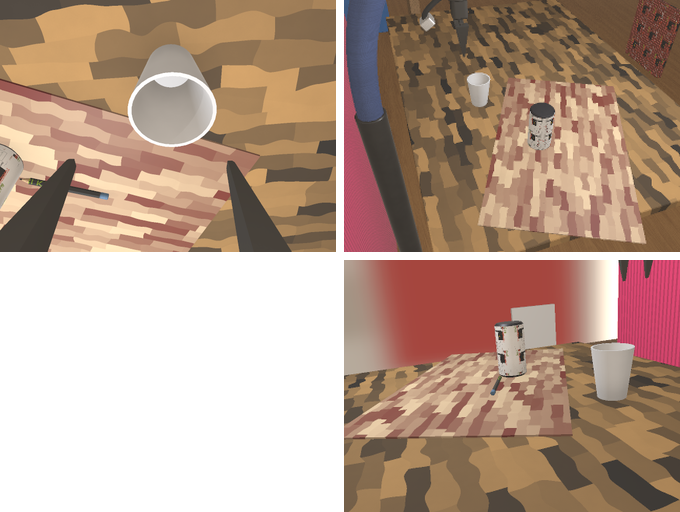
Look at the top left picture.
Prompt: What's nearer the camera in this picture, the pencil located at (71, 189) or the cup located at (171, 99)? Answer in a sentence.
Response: Looking at the pencil located at (71, 189) and the cup located at (171, 99), what sits nearer the lens is the cup.

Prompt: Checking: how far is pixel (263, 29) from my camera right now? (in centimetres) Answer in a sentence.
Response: Measured from the camera, pixel (263, 29) is 27.1 centimetres away.

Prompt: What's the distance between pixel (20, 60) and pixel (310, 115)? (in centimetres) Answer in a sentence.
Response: Measured point to point, pixel (20, 60) and pixel (310, 115) are 33.3 centimetres apart.

